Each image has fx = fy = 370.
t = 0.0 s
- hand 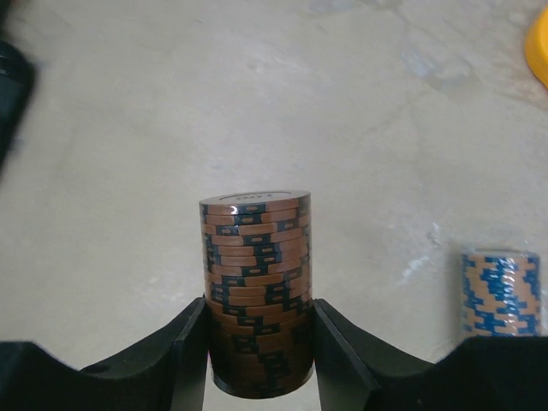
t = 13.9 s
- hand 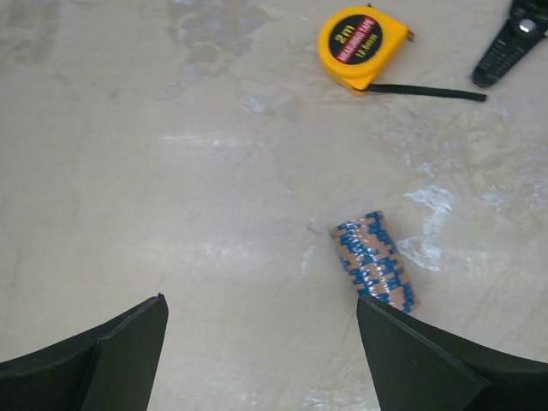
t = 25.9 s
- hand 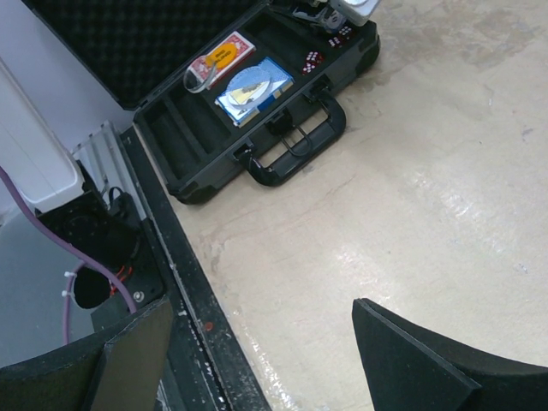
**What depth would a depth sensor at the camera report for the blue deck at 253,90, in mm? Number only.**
469

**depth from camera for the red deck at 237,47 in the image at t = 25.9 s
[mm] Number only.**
541

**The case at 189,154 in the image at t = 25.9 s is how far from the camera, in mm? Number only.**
510

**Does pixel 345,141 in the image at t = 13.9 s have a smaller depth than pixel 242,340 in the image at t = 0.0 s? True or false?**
False

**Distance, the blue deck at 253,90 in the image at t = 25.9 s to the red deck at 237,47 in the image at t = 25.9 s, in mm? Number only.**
115

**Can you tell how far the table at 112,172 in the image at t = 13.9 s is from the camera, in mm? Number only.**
338

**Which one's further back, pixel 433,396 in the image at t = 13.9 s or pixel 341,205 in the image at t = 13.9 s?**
pixel 341,205 in the image at t = 13.9 s

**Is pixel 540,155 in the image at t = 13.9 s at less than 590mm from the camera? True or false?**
True

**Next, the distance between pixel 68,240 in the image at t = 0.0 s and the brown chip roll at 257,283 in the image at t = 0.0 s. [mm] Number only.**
246

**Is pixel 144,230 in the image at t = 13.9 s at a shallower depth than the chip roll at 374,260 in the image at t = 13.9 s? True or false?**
False

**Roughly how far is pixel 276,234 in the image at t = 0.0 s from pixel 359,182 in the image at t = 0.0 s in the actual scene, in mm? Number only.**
148

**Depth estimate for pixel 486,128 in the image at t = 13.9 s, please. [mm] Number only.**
266

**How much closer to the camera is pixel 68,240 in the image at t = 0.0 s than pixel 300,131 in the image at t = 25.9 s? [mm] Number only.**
160

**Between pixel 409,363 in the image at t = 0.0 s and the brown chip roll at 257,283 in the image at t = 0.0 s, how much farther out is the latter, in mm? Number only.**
47

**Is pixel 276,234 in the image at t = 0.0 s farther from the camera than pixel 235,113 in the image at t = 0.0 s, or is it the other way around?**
pixel 235,113 in the image at t = 0.0 s

